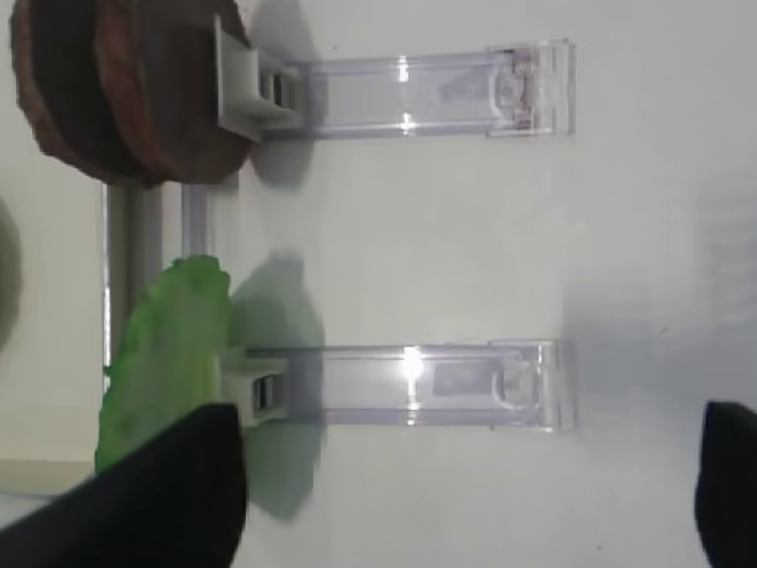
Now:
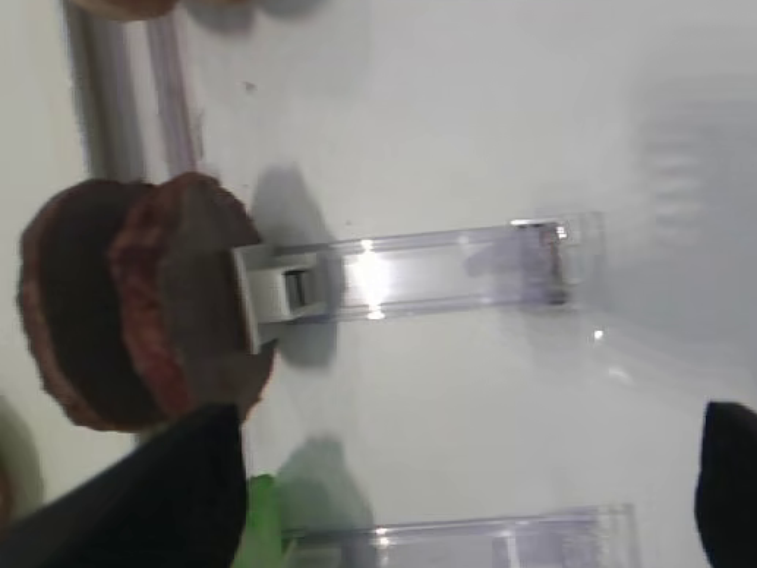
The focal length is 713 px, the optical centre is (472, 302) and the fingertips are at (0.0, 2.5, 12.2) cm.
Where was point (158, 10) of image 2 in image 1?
out of view
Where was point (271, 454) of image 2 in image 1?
[235, 268]
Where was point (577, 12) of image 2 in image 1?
out of view
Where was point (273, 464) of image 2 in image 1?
[235, 275]
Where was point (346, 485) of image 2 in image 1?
[302, 303]
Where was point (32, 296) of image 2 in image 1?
[23, 10]
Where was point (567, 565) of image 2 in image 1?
[506, 397]
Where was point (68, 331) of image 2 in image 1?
[48, 51]
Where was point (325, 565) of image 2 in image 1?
[269, 367]
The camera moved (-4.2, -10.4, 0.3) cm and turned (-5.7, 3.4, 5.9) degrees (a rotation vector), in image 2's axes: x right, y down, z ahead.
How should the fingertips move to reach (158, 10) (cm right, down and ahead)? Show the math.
Match in image 1: out of view, so can't triangulate
Estimated depth ≈ 25.5 cm
Right of the camera ≈ -11.1 cm
Down from the camera ≈ -10.3 cm
Offset = (right, down, depth) - fingertips = (-11.1, -10.3, 25.5) - (0.0, 2.5, 12.2) = (-11.1, -12.8, 13.3) cm
Would closing now pinch that exact spot? no
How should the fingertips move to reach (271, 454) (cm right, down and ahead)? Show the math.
Match in image 1: (235, 268)
Lens distortion: small
Without the rotation = (235, 268) rotated by (5.7, -3.4, -5.9) degrees = (179, 223)
Disparity in y = 223 - 454 = -231 px
Pixels from centre = 223 - 302 = -79 px
Depth = (focal length × move down - pixels from centre × move ahead) / disparity = (713 × (-10.4) - (-79) × 0.3) / (-231) = (-7415.2 - (-23.7)) / (-231) = -7391.5 / (-231) = 32.0 cm
Right of the camera = (x - centre x) × depth / focal length = (271 - 472) × 32.0 / 713 = -9.0 cm
Down from the camera = (y - centre y) × depth / focal length = (454 - 302) × 32.0 / 713 = 6.8 cm
Offset = (right, down, depth) - fingertips = (-9.0, 6.8, 32.0) - (0.0, 2.5, 12.2) = (-9.0, 4.3, 19.8) cm
Would closing now pinch that exact spot? no
